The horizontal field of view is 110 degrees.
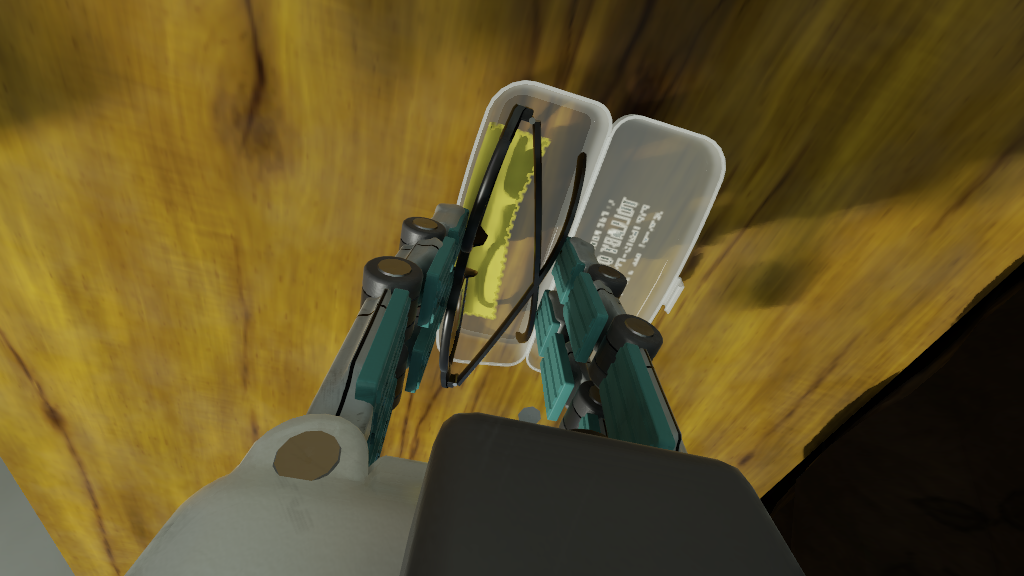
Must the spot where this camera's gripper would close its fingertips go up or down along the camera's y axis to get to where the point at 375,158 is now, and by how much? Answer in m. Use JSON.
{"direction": "up", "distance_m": 0.069}

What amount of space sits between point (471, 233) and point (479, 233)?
29 mm

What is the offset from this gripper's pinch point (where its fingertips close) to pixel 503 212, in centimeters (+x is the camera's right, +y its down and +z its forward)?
(-0.1, -4.3, 4.9)

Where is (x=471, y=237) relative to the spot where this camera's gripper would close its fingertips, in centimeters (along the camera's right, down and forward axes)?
(-1.2, -2.1, -0.6)

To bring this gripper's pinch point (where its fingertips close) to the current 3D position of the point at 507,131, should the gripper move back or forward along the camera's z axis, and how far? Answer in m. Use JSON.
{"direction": "back", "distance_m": 0.023}

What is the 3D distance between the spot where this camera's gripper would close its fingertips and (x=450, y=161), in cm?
8.3

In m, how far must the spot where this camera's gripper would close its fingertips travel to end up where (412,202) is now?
0.086

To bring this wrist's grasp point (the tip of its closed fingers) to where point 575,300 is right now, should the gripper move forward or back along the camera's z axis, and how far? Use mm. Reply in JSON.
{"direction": "back", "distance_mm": 23}

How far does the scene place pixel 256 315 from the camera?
237 millimetres

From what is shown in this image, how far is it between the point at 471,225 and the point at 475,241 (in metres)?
0.025

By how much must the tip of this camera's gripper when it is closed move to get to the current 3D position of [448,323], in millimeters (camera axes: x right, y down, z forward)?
(-25, 15, 14)

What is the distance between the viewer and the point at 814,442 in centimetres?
29.7

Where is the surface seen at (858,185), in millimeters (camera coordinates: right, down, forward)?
(185, -55, 194)

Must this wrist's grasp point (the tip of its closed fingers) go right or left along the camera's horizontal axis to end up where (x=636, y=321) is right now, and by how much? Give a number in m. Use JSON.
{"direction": "right", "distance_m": 0.040}

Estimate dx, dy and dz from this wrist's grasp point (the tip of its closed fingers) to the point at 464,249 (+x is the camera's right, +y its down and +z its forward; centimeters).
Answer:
(-1.6, -1.7, 0.0)

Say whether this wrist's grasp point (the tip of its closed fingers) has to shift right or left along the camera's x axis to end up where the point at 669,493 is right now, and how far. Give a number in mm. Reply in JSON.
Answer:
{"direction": "right", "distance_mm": 17}

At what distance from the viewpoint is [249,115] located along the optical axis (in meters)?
0.178

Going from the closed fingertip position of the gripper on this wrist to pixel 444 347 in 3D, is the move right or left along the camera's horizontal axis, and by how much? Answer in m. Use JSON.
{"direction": "left", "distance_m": 0.028}

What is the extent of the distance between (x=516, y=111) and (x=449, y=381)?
13.2cm

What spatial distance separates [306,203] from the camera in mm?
200
